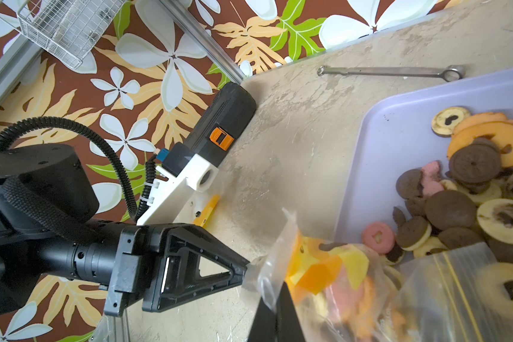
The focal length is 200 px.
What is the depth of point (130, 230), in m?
0.166
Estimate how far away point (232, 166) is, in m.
0.479
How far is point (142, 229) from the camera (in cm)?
17.4
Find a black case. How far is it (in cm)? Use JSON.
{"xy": [230, 112], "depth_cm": 47.9}
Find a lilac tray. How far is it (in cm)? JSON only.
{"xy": [399, 145], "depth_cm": 23.4}
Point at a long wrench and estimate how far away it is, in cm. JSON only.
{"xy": [451, 73], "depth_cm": 22.4}
